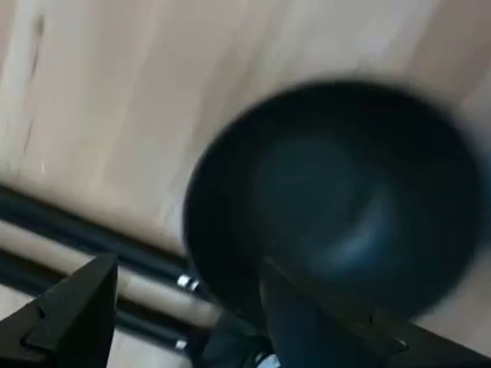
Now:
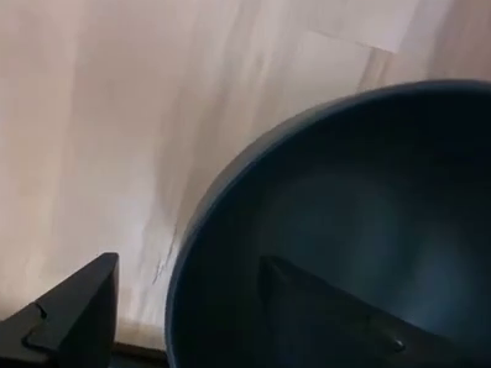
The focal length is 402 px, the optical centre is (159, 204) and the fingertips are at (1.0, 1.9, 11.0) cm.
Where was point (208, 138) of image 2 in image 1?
[235, 103]
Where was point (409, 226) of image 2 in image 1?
[366, 183]
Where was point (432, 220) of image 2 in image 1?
[379, 179]
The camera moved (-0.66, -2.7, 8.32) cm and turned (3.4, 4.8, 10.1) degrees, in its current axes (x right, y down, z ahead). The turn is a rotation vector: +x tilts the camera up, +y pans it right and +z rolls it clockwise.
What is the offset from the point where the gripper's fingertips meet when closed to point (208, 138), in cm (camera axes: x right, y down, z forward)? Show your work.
Same point in image 1: (235, 103)
Lens distortion: small
Without the rotation = (235, 103) rotated by (-3.4, -4.8, -10.1) degrees = (184, 120)
Shift in x = 184 − 208 = -24 px
Pixels from centre = 184 − 159 = 25 px
Depth = (focal length × move right − pixels from centre × move ahead) ÷ shift = (402 × (-0.66) − 25 × 8.32) ÷ (-24) = (-265.32 − 208) ÷ (-24) = -473.32 ÷ (-24) = 19.7 cm
Right of the camera = (x − centre x) × depth ÷ focal length = (208 − 159) × 19.7 ÷ 402 = 2.4 cm
Down from the camera = (y − centre y) × depth ÷ focal length = (138 − 204) × 19.7 ÷ 402 = -3.2 cm
Offset = (right, down, depth) − fingertips = (2.4, -3.2, 19.7) − (1.0, 1.9, 11.0) = (1.4, -5.1, 8.7) cm
Between the fingers? no
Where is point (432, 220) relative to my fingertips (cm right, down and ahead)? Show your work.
Same point in image 1: (379, 179)
Lens distortion: small
Without the rotation = (379, 179) rotated by (-3.4, -4.8, -10.1) degrees = (331, 170)
Shift in x = 331 − 432 = -101 px
Pixels from centre = 331 − 159 = 172 px
Depth = (focal length × move right − pixels from centre × move ahead) ÷ shift = (402 × (-0.66) − 172 × 8.32) ÷ (-101) = (-265.32 − 1431.04) ÷ (-101) = -1696.36 ÷ (-101) = 16.8 cm
Right of the camera = (x − centre x) × depth ÷ focal length = (432 − 159) × 16.8 ÷ 402 = 11.4 cm
Down from the camera = (y − centre y) × depth ÷ focal length = (220 − 204) × 16.8 ÷ 402 = 0.7 cm
Offset = (right, down, depth) − fingertips = (11.4, 0.7, 16.8) − (1.0, 1.9, 11.0) = (10.4, -1.2, 5.8) cm
Between the fingers? no
